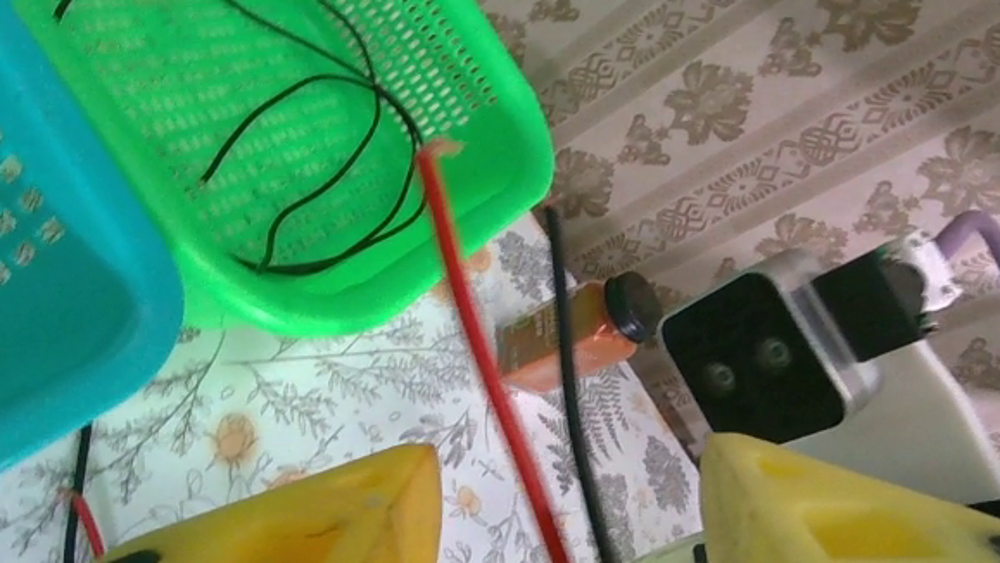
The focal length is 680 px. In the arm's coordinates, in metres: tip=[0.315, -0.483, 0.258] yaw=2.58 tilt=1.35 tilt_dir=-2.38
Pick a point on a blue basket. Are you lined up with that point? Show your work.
Blue basket: at (90, 280)
Spot straight below the gripper: below the picture
Error right in the picture ≈ -0.052 m
Error up in the picture ≈ 0.081 m
Picture right, in the arm's axes = (cos(yaw), sin(yaw)) = (cos(2.58), sin(2.58)) = (-0.846, 0.533)
Picture up, in the arm's axes = (-sin(yaw), cos(yaw)) = (-0.533, -0.846)
Move = error right · picture right + error up · picture up = -0.052 · (-0.846, 0.533) + 0.081 · (-0.533, -0.846) = (0.001, -0.096) m
Goal = tip + move = (0.315, -0.483) + (0.001, -0.096) = (0.316, -0.579) m
Distance to move = √(0.001² + (-0.096)²) = 0.096 m
Lined up (within 0.02 m)? 0.096 ≥ 0.02, so no
